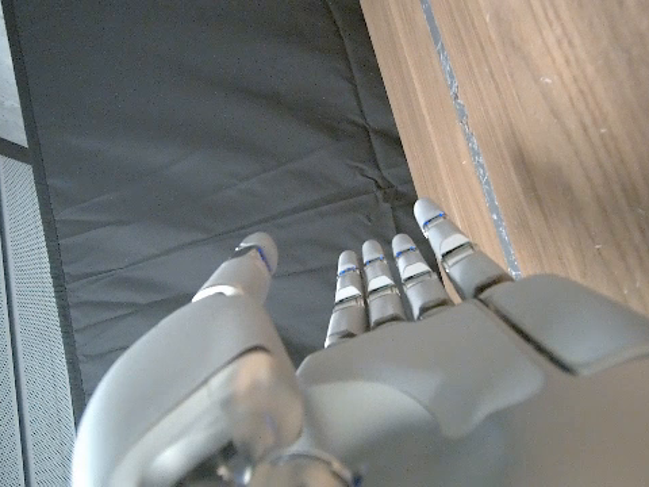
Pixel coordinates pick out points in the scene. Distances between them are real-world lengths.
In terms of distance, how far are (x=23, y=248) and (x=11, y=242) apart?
3.8 cm

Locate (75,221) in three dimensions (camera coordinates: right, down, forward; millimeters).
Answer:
(-567, -46, 710)

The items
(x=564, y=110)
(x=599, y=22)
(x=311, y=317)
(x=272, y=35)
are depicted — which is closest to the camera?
(x=599, y=22)

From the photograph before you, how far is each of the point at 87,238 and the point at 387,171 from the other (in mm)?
675

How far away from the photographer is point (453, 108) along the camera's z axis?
272mm

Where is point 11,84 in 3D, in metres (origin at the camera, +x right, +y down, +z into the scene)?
(-1.166, -0.544, 1.186)

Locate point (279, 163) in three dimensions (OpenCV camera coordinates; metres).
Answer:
(-0.087, -0.144, 0.597)

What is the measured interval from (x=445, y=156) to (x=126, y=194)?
26.26 inches

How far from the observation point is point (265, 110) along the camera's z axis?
2.003 ft

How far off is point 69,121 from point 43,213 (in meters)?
0.206

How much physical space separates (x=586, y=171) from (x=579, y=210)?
0.020 metres

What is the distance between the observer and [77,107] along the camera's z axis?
2.376 feet

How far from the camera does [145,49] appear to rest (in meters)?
0.688

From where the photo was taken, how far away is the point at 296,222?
1.907 feet

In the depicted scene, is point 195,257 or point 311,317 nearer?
point 311,317

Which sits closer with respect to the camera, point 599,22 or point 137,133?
point 599,22

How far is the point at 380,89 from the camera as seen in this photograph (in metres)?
0.560

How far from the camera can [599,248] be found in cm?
14.2

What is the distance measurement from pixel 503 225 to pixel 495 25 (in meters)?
0.125

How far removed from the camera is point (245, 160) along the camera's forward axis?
0.615 meters

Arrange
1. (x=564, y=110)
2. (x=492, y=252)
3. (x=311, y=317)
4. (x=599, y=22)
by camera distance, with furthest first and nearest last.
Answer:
(x=311, y=317)
(x=492, y=252)
(x=564, y=110)
(x=599, y=22)

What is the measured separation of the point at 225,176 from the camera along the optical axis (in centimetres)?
62.4

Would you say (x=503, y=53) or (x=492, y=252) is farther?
(x=492, y=252)
